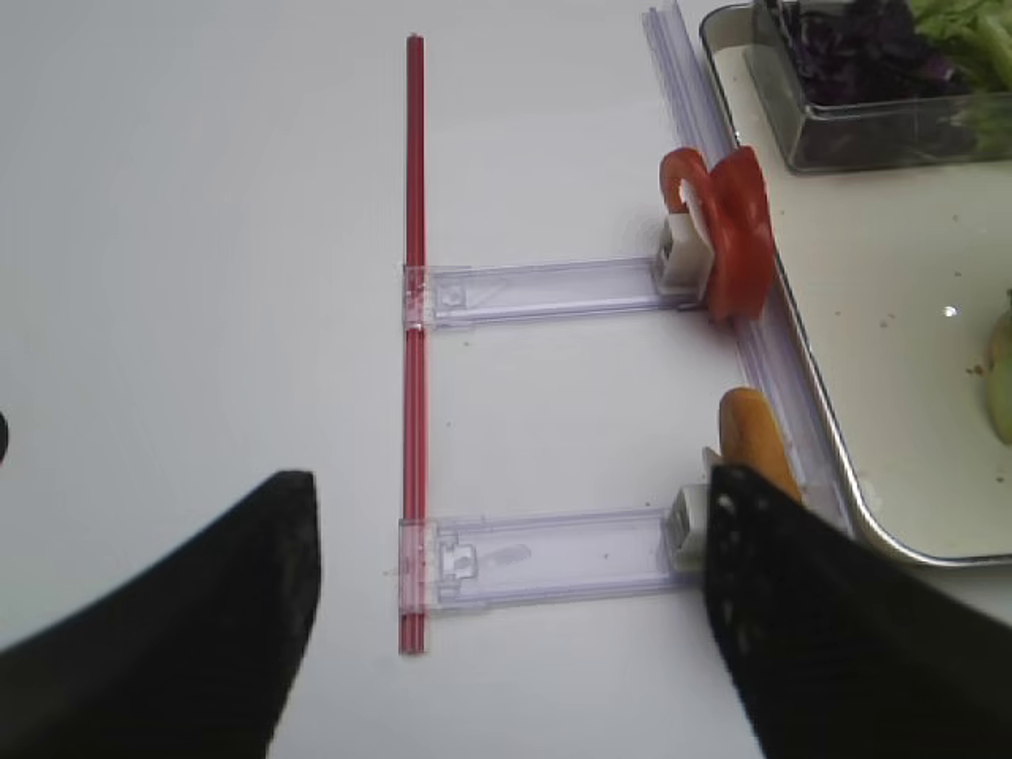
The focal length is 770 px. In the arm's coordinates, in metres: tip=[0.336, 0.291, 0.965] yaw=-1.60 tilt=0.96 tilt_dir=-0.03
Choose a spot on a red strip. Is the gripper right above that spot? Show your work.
Red strip: at (413, 315)
Where the gripper would land: (506, 711)
Gap right in the picture ≈ -0.043 m
Gap up in the picture ≈ 0.162 m
Picture right, in the arm's axes = (cos(yaw), sin(yaw)) = (cos(-1.60), sin(-1.60)) = (-0.029, -1.000)
Picture up, in the arm's axes = (-sin(yaw), cos(yaw)) = (1.000, -0.029)
Move = gap right × picture right + gap up × picture up = -0.043 × (-0.029, -1.000) + 0.162 × (1.000, -0.029) = (0.163, 0.038) m
Goal = tip + move = (0.336, 0.291) + (0.163, 0.038) = (0.499, 0.329) m
Length of the move = √(0.163² + 0.038²) = 0.167 m
Lined up (within 0.02 m)? 0.167 ≥ 0.02, so no
